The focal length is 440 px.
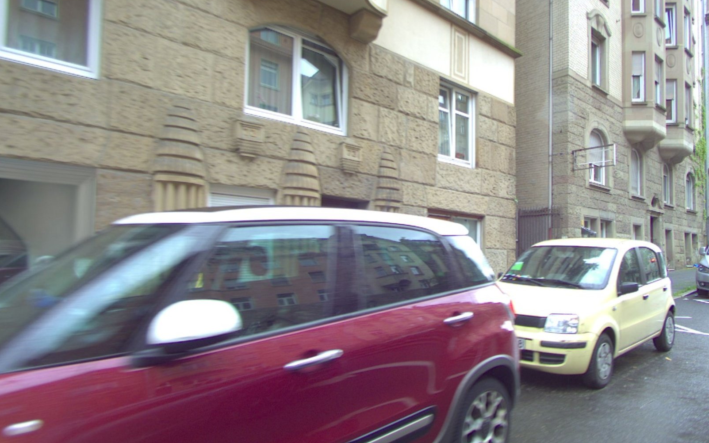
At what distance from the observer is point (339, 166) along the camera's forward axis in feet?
25.4

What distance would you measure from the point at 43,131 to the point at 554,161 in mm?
12865

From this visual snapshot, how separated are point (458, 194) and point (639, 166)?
11863mm

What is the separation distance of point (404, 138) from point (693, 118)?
17583 millimetres

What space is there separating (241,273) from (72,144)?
11.4 ft

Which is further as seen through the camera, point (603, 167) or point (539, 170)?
point (603, 167)

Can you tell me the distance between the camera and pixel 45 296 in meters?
2.48

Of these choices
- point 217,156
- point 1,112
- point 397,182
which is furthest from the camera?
point 397,182

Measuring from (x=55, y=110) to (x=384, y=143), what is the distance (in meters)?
5.14

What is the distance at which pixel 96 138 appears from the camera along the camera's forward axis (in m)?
5.48

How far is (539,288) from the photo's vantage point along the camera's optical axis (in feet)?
16.0

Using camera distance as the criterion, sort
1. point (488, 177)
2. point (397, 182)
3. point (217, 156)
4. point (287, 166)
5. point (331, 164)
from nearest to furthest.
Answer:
point (217, 156) → point (287, 166) → point (331, 164) → point (397, 182) → point (488, 177)

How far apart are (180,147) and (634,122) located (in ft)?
53.1

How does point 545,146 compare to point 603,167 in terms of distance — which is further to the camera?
point 603,167

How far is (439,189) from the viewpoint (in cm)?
932

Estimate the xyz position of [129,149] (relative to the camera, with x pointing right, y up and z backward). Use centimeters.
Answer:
(-282, 87, -568)

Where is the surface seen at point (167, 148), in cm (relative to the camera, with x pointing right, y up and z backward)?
(-242, 91, -586)

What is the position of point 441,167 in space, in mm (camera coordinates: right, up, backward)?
(1881, 1121, -9382)

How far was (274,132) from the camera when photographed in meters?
6.99

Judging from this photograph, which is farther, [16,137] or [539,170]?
[539,170]

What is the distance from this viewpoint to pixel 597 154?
48.3ft

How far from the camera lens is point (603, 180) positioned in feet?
49.3

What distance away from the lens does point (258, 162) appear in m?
6.78
